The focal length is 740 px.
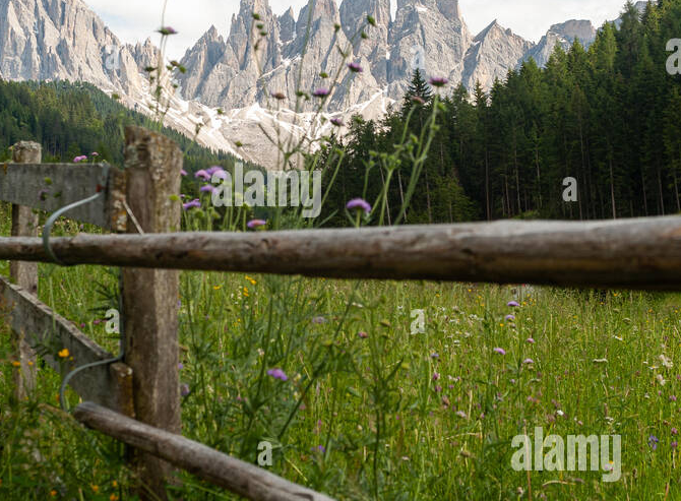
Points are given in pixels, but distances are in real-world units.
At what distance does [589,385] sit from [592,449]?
48.0 inches

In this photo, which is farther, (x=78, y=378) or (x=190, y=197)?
(x=190, y=197)

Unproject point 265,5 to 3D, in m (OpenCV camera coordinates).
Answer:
(-0.37, -1.19, 3.56)

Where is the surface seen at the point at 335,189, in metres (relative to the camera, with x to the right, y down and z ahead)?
(-0.47, -4.80, 58.06)

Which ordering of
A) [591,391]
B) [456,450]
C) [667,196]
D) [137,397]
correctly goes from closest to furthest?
[137,397] < [456,450] < [591,391] < [667,196]

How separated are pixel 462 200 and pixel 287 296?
6550 centimetres

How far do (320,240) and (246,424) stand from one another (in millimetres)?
1096

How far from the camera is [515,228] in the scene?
131 centimetres

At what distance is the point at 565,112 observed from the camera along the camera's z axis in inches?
2967

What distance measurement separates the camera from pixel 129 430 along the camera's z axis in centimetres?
231

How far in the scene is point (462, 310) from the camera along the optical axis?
6.31m

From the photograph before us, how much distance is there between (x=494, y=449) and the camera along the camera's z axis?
3.57 meters

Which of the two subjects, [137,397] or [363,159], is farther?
[363,159]

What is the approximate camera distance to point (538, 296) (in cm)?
844

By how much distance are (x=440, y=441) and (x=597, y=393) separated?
2.05 m

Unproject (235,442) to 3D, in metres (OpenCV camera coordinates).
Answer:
(-0.36, 0.65, 2.47)

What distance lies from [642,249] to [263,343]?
5.29 ft

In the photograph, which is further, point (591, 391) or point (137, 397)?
point (591, 391)

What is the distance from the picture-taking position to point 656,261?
3.74ft

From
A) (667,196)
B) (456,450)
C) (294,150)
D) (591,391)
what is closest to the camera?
(294,150)

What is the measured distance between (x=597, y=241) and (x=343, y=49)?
2086mm

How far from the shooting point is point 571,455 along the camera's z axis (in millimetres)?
4000

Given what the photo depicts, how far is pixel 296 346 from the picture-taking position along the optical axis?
2.49 m
